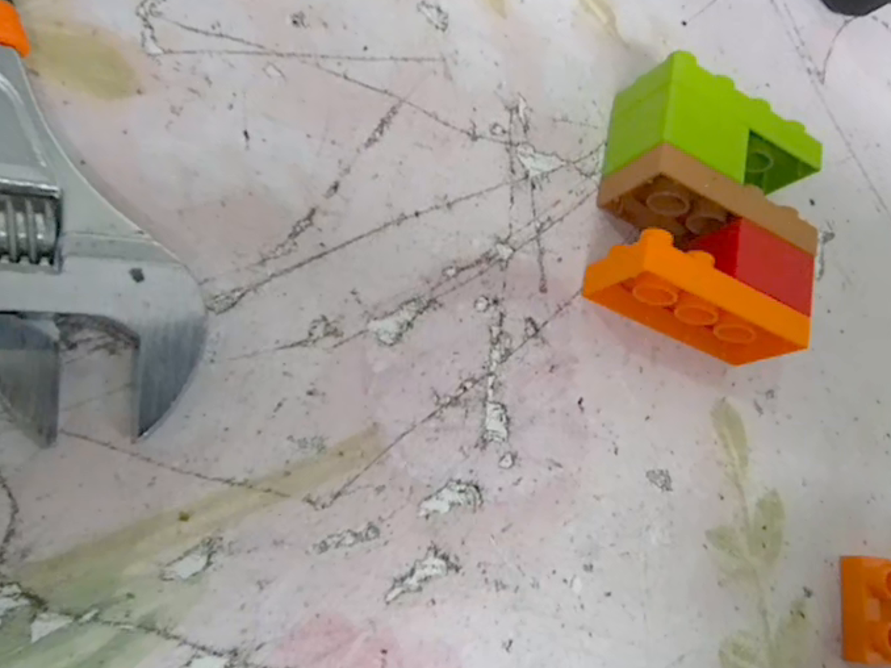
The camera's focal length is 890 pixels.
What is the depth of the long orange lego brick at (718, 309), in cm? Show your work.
Actual span ≈ 6.6 cm
Opposite edges: (607, 256), (803, 349)
Apparent span = sqrt((803 - 607)^2 + (349 - 256)^2) = 217 px
Depth = focal length * actual span / apparent span = 890 * 6.6 / 217 = 27.1 cm
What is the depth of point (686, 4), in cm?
31.5
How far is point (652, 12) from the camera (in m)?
0.30
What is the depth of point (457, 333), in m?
0.24
